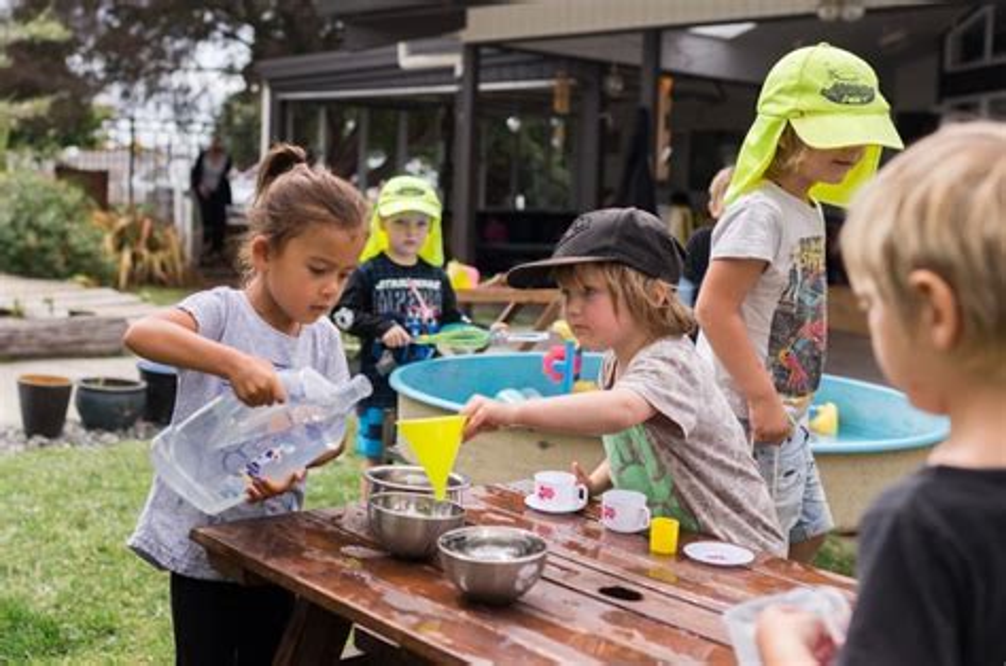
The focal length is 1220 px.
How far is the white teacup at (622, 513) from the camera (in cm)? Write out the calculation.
Opposite edges: (599, 513), (650, 513)
Actual size: about 10.4 cm
Size in the image = 650 - 599 = 51 px
Depth = focal length * actual size / size in the image = 1220 * 10.4 / 51 = 248.8 cm
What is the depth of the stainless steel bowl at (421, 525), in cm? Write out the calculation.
Opposite edges: (365, 523), (464, 523)
Actual size: about 18.3 cm
Size in the image = 464 - 365 = 99 px
Depth = focal length * actual size / size in the image = 1220 * 18.3 / 99 = 225.5 cm
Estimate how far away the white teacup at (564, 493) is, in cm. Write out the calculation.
Opposite edges: (534, 490), (587, 490)
Actual size: about 11.8 cm
Size in the image = 587 - 534 = 53 px
Depth = focal length * actual size / size in the image = 1220 * 11.8 / 53 = 271.6 cm
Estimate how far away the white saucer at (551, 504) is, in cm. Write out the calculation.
Opposite edges: (523, 501), (584, 507)
Actual size: about 13.5 cm
Size in the image = sqrt((584 - 523)^2 + (507 - 501)^2) = 61 px
Depth = focal length * actual size / size in the image = 1220 * 13.5 / 61 = 270.0 cm
